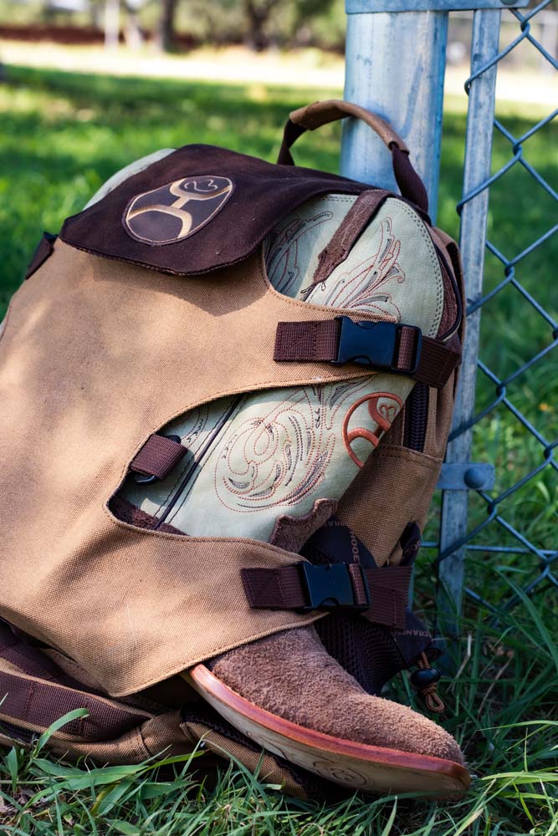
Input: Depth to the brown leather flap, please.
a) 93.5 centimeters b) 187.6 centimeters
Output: a
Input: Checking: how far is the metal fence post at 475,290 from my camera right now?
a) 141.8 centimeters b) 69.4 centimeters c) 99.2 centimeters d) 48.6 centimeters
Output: c
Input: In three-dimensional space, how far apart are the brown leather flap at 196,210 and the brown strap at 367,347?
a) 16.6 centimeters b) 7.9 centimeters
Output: a
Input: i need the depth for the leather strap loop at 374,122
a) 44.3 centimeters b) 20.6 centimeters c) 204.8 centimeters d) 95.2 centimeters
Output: d
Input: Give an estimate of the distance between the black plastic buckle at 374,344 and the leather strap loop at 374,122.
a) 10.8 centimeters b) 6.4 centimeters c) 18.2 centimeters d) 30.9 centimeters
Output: c
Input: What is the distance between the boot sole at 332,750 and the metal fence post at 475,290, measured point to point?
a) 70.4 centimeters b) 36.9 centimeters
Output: b
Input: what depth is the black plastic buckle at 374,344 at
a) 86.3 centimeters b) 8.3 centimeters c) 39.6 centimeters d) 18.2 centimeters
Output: a
